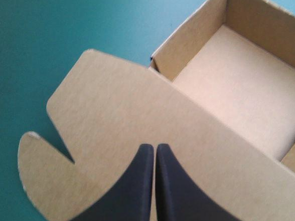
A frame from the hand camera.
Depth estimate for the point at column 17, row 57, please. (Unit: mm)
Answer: Roughly 468 mm.
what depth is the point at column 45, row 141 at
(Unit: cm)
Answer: 41.8 cm or so.
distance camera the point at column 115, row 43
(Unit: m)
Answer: Somewhere near 0.465 m.
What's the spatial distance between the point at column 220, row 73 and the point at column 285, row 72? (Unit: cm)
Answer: Estimated: 11.0 cm.
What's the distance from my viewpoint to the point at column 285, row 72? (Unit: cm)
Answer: The point at column 285, row 72 sits about 42.9 cm away.
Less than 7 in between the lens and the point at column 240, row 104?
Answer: no
